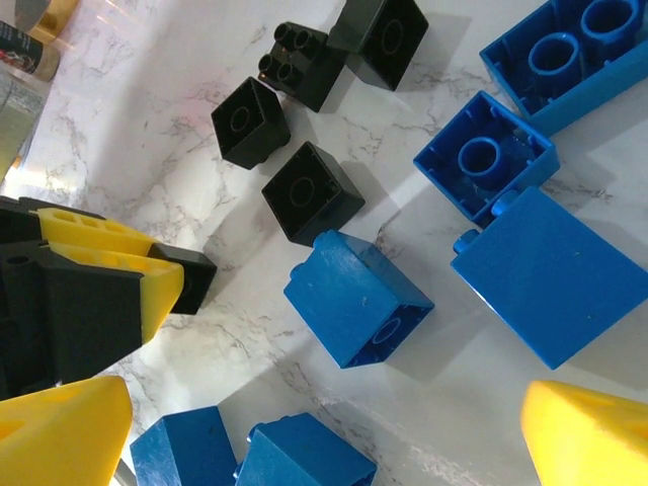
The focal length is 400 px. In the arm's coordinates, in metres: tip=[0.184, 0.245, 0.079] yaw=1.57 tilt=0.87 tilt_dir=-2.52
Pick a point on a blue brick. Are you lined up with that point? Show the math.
Blue brick: at (356, 299)
Spot straight below the gripper: (432, 380)
Error right in the picture ≈ -0.012 m
Error up in the picture ≈ 0.027 m
Picture right, in the arm's axes = (cos(yaw), sin(yaw)) = (cos(1.57), sin(1.57)) = (0.001, 1.000)
Picture up, in the arm's axes = (-sin(yaw), cos(yaw)) = (-1.000, 0.001)
Move = error right · picture right + error up · picture up = -0.012 · (0.001, 1.000) + 0.027 · (-1.000, 0.001) = (-0.027, -0.012) m
Goal = tip + move = (0.184, 0.245) + (-0.027, -0.012) = (0.157, 0.233) m
Distance to move = √((-0.027)² + (-0.012)²) = 0.030 m
Lined up (within 0.02 m)? 0.030 ≥ 0.02, so no
